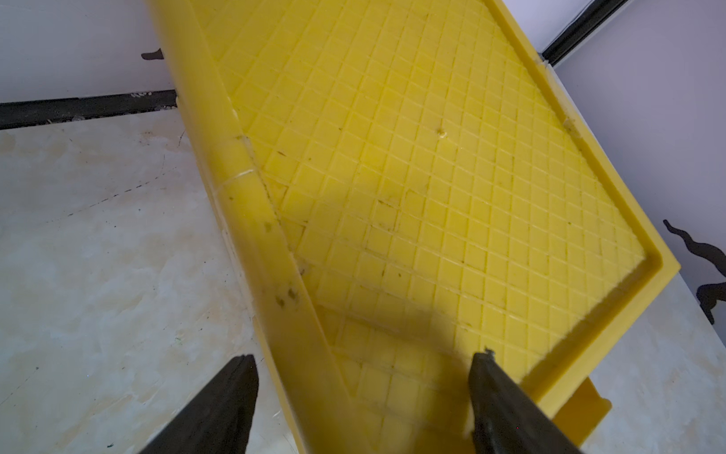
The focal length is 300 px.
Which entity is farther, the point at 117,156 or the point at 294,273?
the point at 117,156

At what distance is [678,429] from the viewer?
430 millimetres

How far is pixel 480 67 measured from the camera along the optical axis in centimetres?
15.2

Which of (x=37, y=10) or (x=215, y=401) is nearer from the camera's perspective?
(x=215, y=401)

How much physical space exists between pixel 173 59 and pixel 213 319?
0.231m

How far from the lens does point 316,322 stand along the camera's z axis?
84mm

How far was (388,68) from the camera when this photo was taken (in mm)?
128

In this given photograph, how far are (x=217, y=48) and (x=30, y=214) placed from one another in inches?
10.76

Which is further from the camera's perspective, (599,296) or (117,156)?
(117,156)

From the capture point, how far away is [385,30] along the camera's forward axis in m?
0.134

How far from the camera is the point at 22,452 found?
212 mm

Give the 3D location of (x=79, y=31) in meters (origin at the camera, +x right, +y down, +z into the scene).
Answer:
(-0.257, -0.165, 0.251)

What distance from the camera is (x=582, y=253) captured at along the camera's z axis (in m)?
0.138

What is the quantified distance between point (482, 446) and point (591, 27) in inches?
30.61

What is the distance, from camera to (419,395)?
9.2cm

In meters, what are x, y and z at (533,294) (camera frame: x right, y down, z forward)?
(0.065, 0.024, 0.118)

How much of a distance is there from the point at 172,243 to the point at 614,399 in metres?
0.550

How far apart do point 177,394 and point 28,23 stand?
314 mm

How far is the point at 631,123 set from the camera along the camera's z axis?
589mm

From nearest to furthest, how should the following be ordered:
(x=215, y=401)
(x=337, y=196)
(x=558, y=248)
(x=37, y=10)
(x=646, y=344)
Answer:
(x=215, y=401) < (x=337, y=196) < (x=558, y=248) < (x=37, y=10) < (x=646, y=344)

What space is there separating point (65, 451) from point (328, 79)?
0.302 meters

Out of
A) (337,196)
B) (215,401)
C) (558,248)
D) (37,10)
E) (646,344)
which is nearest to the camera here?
(215,401)

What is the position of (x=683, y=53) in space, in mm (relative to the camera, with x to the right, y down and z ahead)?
(550, -280, 504)
